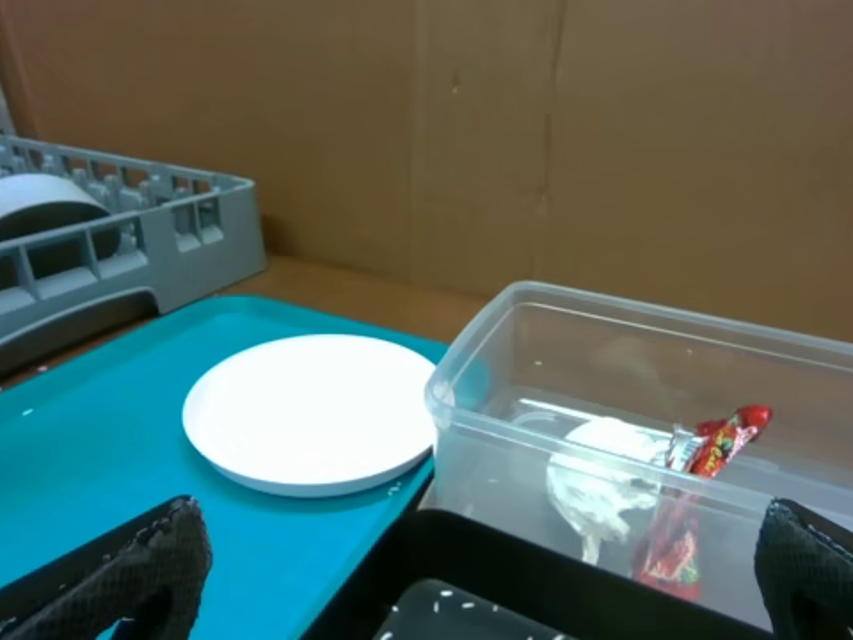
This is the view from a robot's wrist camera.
[request] distance from camera to the teal plastic tray at <55, 459>?
[reply] Approximately 366 millimeters
[request] Give me the side offset to the teal plastic tray at <55, 459>, measured from the fingertips.
[reply] Left by 273 millimeters
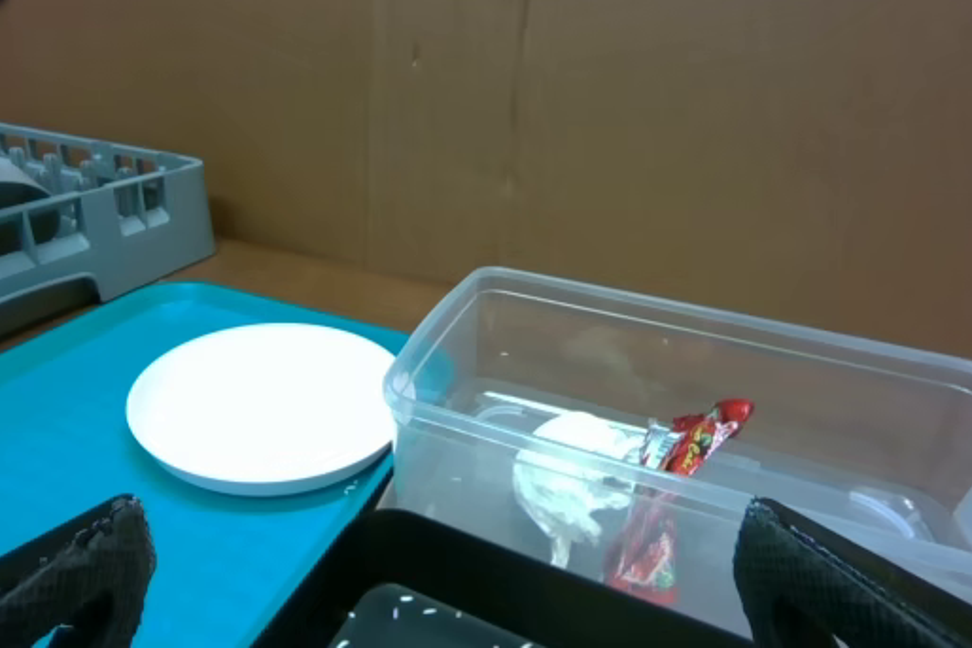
[request] distance from camera to the teal plastic tray at <2, 450>?
[reply] Approximately 372 millimeters
[request] Give me the side offset to the teal plastic tray at <2, 450>, measured from the fingertips.
[reply] Left by 270 millimeters
